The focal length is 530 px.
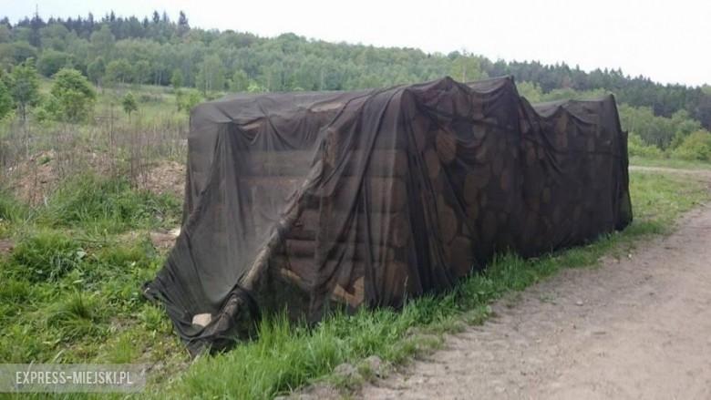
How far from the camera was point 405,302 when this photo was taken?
423cm

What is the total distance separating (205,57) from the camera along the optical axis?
53500 mm

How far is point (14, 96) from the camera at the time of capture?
2536cm

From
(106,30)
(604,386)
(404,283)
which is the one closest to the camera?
(604,386)

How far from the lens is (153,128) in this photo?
1247 centimetres

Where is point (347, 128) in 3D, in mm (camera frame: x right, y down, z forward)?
(-68, -627, 4695)

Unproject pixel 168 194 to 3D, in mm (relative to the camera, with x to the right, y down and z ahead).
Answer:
(-3385, -99, 9617)

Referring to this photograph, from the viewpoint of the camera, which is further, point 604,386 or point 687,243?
point 687,243

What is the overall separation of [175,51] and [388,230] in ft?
191

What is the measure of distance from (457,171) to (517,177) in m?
1.22

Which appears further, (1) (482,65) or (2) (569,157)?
(1) (482,65)

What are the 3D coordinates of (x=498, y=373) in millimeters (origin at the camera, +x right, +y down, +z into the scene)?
(867, 1053, 3234)

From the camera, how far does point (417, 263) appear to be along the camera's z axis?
14.6 feet

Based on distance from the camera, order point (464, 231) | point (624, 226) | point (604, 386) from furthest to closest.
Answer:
point (624, 226), point (464, 231), point (604, 386)

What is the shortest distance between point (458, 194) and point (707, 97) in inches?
2592

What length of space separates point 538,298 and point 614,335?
950mm

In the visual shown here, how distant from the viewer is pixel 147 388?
3551 millimetres

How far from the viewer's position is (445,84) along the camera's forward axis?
16.8 feet

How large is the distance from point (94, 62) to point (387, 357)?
46062mm

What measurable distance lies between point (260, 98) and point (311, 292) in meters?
2.73

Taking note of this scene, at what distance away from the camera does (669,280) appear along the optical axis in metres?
5.59

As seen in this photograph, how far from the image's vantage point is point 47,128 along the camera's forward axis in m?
11.4

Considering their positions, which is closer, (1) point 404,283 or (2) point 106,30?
(1) point 404,283
